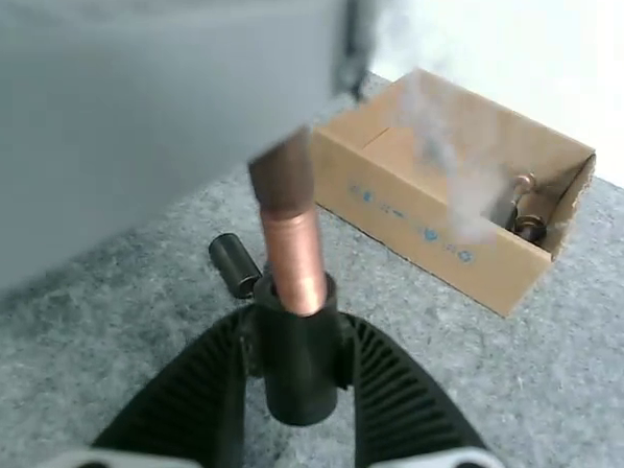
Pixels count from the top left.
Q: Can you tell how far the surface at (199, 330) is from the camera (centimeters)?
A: In this image, the depth of the surface at (199, 330) is roughly 23.1cm.
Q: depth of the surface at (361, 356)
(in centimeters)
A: The depth of the surface at (361, 356) is 10.7cm.
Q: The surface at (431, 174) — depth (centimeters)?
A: Looking through the camera, the surface at (431, 174) is about 36.5cm away.
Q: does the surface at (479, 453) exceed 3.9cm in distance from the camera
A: yes
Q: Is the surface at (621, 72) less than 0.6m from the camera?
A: yes
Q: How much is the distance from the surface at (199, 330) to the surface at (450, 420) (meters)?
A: The real-world distance between the surface at (199, 330) and the surface at (450, 420) is approximately 0.166m.
